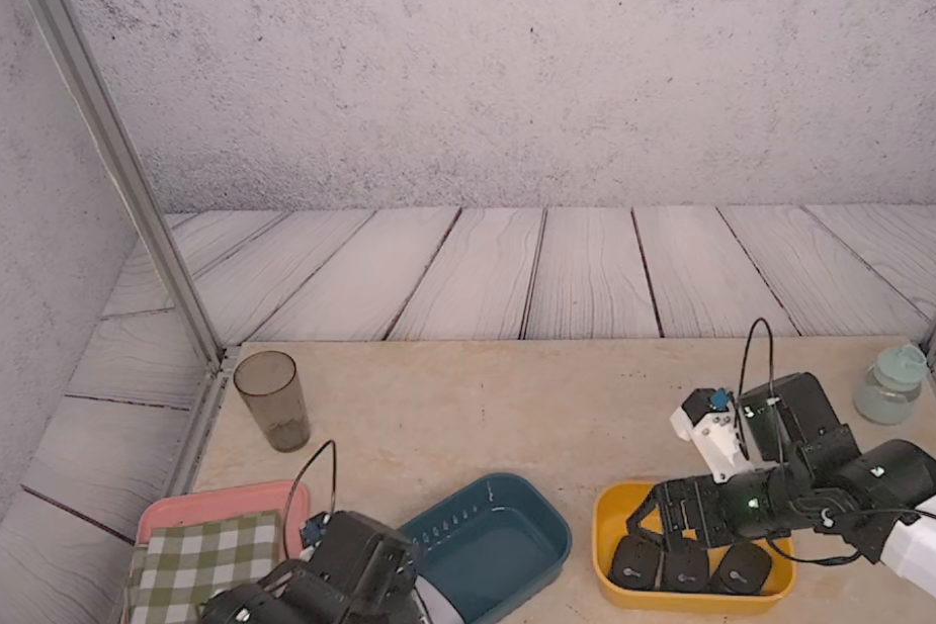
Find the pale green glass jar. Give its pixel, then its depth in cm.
(884, 395), 109.1 cm
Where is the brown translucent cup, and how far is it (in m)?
(267, 381), 1.020 m
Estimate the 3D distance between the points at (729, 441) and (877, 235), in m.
0.602
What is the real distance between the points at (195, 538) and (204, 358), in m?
0.368
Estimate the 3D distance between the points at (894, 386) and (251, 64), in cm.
95.2
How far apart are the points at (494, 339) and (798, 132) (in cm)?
55.0
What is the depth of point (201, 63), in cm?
92.7
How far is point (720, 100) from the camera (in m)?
0.965
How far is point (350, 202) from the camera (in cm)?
107.9
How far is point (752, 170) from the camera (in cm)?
104.3
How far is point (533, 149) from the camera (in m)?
1.022
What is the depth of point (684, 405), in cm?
73.6
